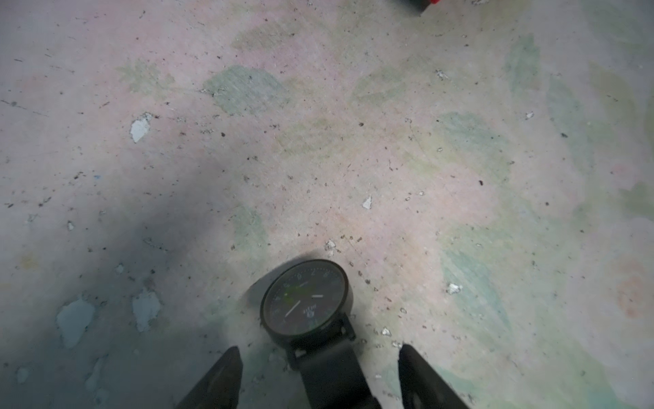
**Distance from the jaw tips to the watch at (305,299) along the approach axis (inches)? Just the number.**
0.2

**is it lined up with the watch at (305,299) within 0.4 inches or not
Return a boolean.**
False

